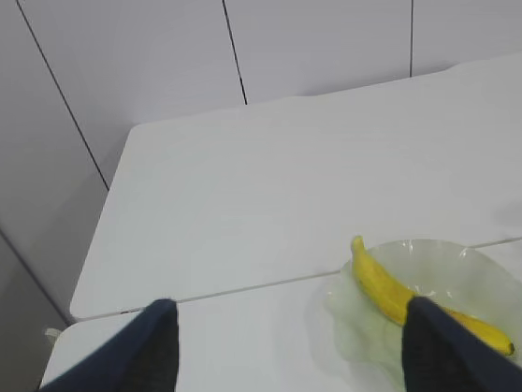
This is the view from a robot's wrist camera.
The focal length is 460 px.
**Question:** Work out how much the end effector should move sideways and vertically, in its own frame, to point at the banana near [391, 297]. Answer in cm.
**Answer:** 12.5 centimetres right, 21.8 centimetres down

